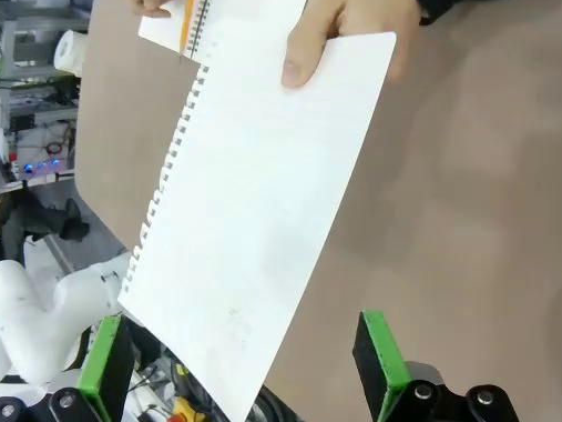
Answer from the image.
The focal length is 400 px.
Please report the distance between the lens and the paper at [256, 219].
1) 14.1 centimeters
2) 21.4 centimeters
2
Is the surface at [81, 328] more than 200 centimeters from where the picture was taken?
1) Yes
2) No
2
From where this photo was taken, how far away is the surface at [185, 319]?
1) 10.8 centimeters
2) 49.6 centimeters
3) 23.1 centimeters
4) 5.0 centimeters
3
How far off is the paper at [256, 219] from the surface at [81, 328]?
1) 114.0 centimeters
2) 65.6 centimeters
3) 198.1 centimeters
2
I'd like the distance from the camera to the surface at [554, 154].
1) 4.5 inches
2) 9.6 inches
2
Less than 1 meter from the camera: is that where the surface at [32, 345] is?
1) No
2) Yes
2
